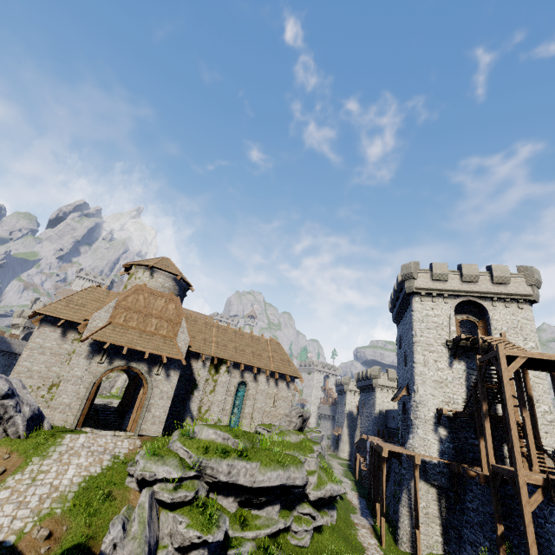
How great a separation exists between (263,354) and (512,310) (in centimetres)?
2320

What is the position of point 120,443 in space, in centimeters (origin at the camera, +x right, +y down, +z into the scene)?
(-849, 901, 1505)

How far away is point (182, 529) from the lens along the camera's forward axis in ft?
36.7

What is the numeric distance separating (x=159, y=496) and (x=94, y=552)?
8.20 feet

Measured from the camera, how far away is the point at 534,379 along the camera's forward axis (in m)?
22.6

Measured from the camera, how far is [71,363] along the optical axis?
54.0 ft

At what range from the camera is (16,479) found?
35.7ft

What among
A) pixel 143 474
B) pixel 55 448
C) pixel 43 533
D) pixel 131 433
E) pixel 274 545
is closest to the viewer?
pixel 43 533

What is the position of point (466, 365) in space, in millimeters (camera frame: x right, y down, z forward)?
(16366, 7637, 24078)

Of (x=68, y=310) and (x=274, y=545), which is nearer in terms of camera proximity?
(x=274, y=545)

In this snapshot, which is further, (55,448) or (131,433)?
(131,433)

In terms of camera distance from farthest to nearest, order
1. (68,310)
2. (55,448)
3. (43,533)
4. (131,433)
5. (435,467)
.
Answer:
1. (435,467)
2. (68,310)
3. (131,433)
4. (55,448)
5. (43,533)

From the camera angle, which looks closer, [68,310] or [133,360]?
[133,360]

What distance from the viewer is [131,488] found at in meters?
12.2

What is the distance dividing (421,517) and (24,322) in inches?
3094

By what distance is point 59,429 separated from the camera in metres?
15.1

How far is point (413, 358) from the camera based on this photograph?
25578 millimetres

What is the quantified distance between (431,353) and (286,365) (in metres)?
13.4

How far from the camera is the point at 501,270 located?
25.9m

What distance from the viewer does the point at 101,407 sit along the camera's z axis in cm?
2659

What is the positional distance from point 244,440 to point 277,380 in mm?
11000

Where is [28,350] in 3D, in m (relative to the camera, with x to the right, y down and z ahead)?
(-16.06, 4.72, 17.88)

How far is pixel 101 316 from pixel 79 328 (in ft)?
4.85
